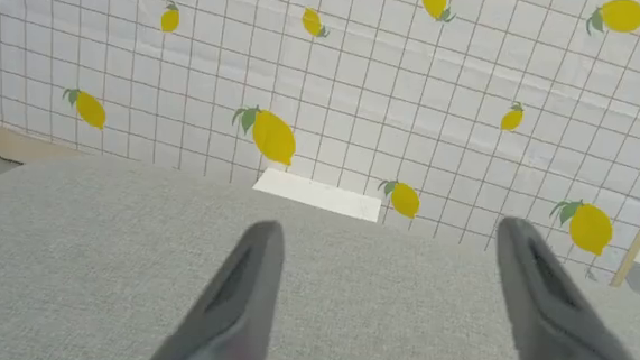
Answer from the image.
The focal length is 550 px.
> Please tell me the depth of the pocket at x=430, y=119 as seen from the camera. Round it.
no pocket in this image
> Is the lemon-patterned panel at x=348, y=39 at less than 400 mm from the camera? (yes/no)
no
